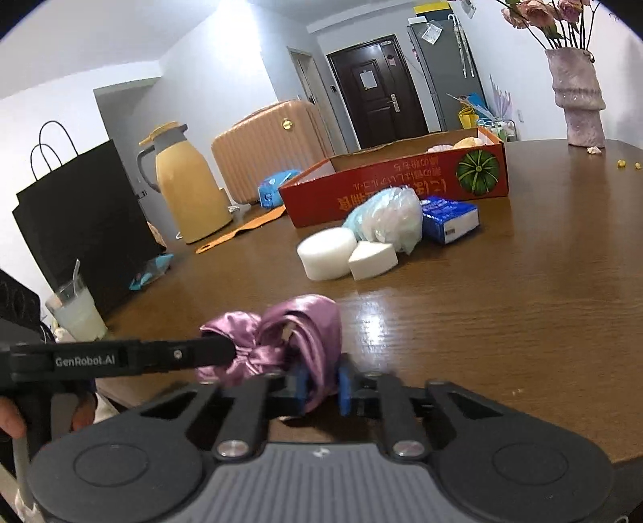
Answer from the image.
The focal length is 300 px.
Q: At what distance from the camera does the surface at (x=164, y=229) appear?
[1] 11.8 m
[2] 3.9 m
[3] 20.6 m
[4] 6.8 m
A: [2] 3.9 m
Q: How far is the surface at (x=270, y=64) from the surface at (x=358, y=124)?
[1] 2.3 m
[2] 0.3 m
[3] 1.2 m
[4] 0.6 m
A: [1] 2.3 m
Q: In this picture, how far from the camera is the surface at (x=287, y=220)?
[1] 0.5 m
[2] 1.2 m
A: [1] 0.5 m
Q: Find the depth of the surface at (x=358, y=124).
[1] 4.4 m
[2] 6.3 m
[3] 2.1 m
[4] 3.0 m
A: [1] 4.4 m
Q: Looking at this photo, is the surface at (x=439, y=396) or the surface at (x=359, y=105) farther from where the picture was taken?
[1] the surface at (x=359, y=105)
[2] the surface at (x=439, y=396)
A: [1] the surface at (x=359, y=105)
